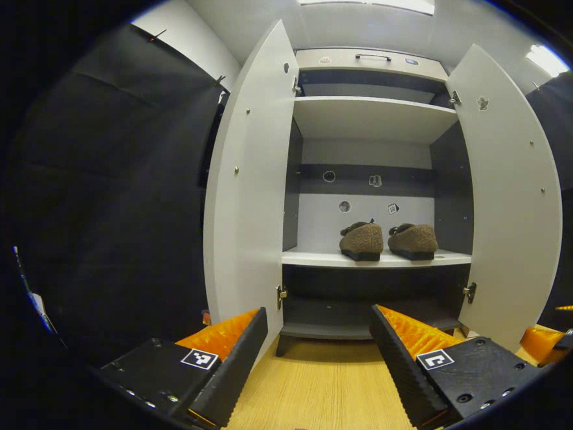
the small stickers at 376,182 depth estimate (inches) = 25.3
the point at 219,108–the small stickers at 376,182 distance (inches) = 39.5
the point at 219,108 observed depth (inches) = 40.6
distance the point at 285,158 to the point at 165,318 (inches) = 33.1
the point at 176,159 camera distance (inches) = 30.8
